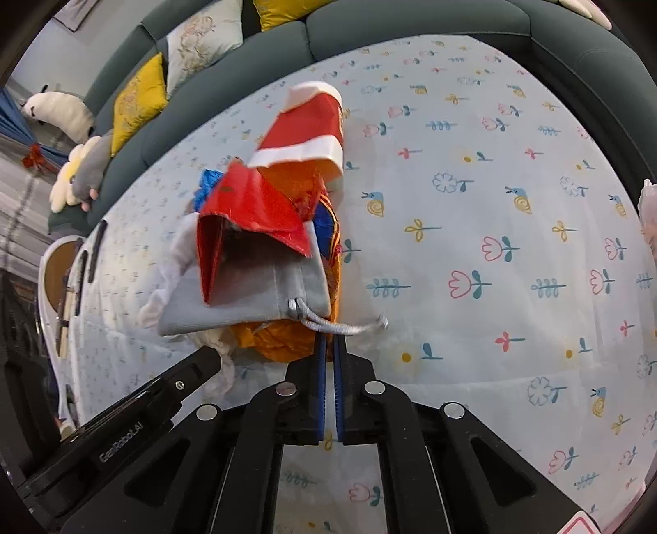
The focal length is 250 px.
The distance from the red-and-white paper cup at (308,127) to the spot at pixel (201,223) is 4.4 inches.
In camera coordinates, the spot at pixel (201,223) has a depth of 4.1 inches.
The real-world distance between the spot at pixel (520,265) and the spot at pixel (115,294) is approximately 18.6 inches.
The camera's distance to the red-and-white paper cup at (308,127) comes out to 6.4 inches.
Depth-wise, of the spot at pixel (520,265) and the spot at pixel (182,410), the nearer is the spot at pixel (520,265).
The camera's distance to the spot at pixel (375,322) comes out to 5.4 inches.
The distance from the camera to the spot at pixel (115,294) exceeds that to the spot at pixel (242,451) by 9.3 inches.
